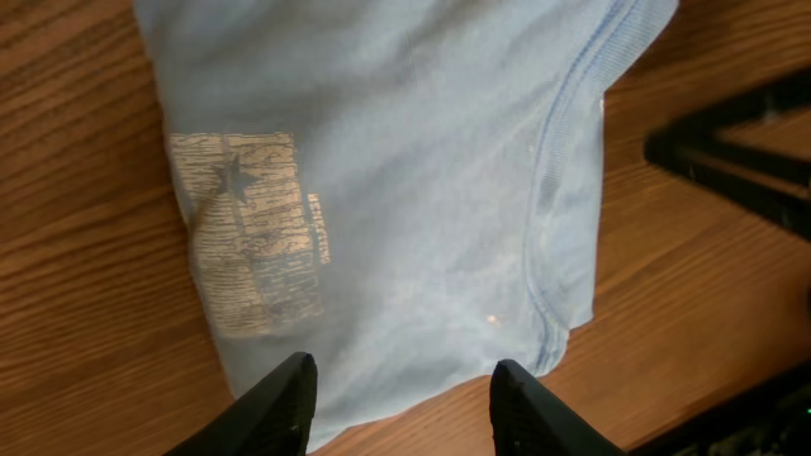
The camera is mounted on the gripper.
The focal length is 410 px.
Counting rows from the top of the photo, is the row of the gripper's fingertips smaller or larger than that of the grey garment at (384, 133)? Larger.
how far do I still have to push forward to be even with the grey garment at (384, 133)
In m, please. Around 0.104 metres.
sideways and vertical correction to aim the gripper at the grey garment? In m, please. 0.009 metres to the left, 0.032 metres up.
